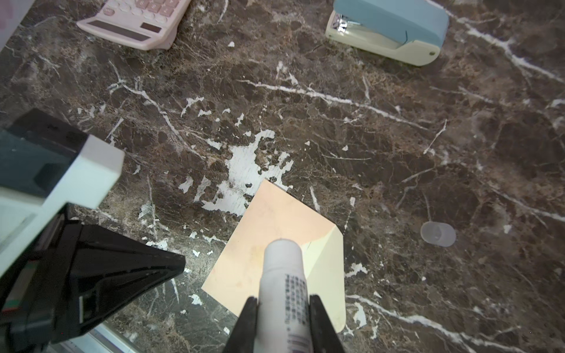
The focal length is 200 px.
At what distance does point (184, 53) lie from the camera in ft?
1.028

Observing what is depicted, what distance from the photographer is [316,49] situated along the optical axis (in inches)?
11.68

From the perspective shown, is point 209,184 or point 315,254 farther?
point 209,184

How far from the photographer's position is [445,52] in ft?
0.921

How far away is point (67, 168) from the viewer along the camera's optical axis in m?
0.101

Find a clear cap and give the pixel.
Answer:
(438, 234)

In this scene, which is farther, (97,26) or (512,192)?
(97,26)

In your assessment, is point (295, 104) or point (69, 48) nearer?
point (295, 104)

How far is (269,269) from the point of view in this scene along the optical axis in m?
0.100

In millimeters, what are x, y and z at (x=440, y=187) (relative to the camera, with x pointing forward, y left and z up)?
(258, -208, -13)

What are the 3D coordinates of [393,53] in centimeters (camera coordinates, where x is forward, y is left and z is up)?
(27.6, -15.7, 16.1)

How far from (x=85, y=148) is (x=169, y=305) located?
24.0cm

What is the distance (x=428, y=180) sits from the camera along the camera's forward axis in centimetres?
26.1

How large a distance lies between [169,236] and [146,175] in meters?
0.092

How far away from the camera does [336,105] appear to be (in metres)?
0.283

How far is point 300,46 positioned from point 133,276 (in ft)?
1.095

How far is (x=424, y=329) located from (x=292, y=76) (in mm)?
354

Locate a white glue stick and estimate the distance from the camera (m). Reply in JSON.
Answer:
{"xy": [282, 268], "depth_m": 0.098}

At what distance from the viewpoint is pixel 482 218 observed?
0.820 ft
